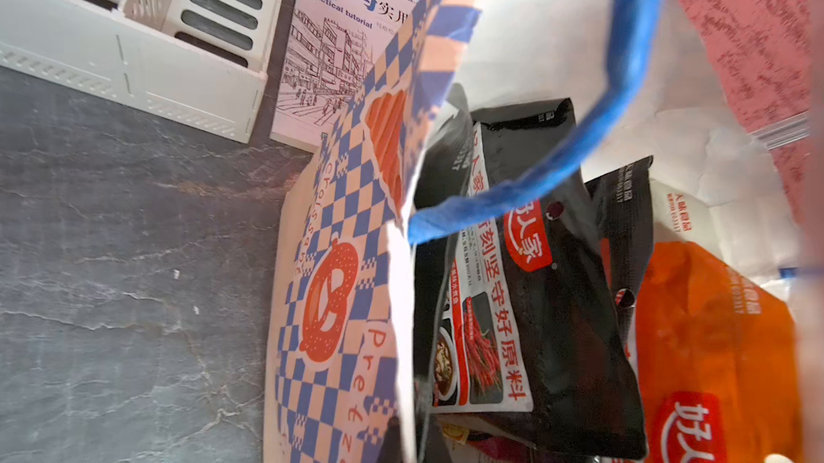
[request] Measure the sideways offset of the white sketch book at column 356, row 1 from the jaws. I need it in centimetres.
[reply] 6.6 cm to the left
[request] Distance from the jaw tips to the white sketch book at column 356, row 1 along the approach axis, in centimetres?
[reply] 41.4 cm
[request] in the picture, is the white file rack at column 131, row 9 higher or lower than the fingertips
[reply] higher
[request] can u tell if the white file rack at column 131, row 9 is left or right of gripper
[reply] left
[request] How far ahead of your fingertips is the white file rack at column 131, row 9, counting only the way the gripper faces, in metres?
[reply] 0.196 m
